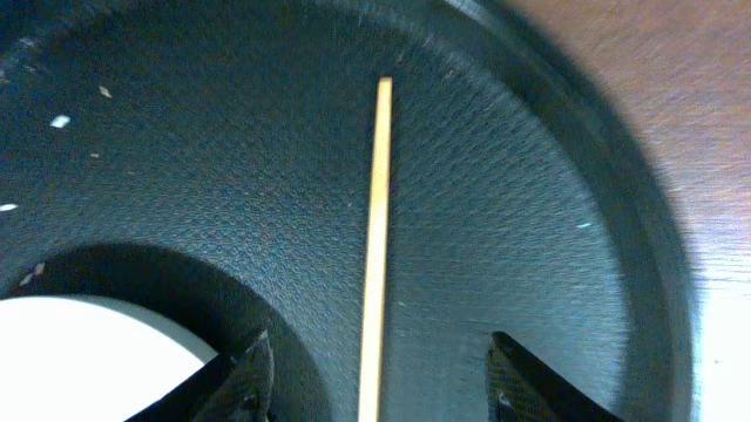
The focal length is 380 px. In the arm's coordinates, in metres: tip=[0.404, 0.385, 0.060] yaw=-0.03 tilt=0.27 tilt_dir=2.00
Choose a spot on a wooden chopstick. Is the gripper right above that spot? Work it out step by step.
Wooden chopstick: pixel (373, 299)
Where the gripper would land: (391, 267)
Offset right in the picture ≈ -0.007 m
Offset up in the picture ≈ -0.014 m
Picture right, in the arm's axes = (cos(yaw), sin(yaw)) = (cos(-0.03), sin(-0.03)) = (1.000, -0.030)
Picture up, in the arm's axes = (-sin(yaw), cos(yaw)) = (0.030, 1.000)
Move = offset right × picture right + offset up × picture up = -0.007 × (1.000, -0.030) + (-0.014) × (0.030, 1.000) = (-0.007, -0.014) m
New position = tip + move = (0.404, 0.385) + (-0.007, -0.014) = (0.397, 0.371) m
Distance to move = √((-0.007)² + (-0.014)²) = 0.016 m
Lined up (within 0.02 m)? 0.016 < 0.02, so yes
